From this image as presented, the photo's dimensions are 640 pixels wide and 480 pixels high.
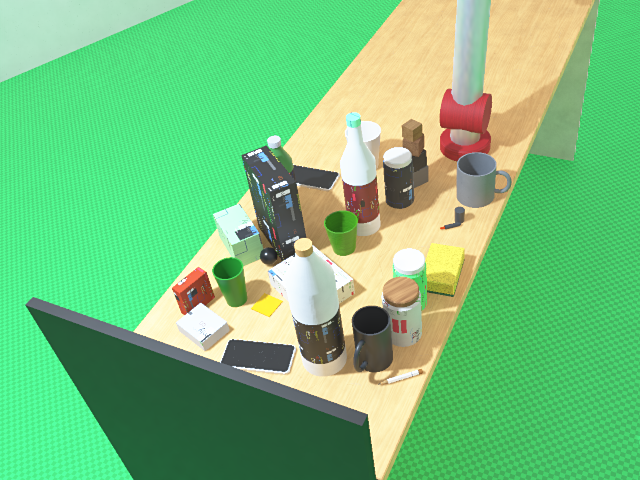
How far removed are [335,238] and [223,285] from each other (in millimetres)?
265

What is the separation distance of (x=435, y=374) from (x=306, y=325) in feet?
3.401

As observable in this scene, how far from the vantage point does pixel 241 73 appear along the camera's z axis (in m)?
3.641

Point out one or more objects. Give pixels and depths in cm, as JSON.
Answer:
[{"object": "box", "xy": [239, 234], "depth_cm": 155.2}, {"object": "bottle", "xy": [315, 311], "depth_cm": 121.3}]

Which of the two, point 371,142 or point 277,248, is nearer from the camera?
point 277,248

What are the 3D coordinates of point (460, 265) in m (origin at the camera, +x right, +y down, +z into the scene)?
(0.294, 0.053, 1.469)

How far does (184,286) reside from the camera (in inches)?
56.97

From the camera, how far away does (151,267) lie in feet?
8.753

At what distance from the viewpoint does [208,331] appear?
1421 mm

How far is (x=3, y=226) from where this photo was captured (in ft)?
9.699

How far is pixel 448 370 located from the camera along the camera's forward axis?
2.175 m

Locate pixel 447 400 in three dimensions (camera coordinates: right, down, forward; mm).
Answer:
(381, 479, 2099)

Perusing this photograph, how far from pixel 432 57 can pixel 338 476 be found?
4.679ft

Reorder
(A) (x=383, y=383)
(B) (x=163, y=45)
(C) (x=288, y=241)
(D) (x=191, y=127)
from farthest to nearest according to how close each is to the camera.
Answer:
(B) (x=163, y=45) > (D) (x=191, y=127) > (C) (x=288, y=241) > (A) (x=383, y=383)

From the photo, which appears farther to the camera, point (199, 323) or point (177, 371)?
point (199, 323)

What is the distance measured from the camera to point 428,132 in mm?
1869

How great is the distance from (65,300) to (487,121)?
1.686 m

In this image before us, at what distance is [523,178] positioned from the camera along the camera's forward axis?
109.57 inches
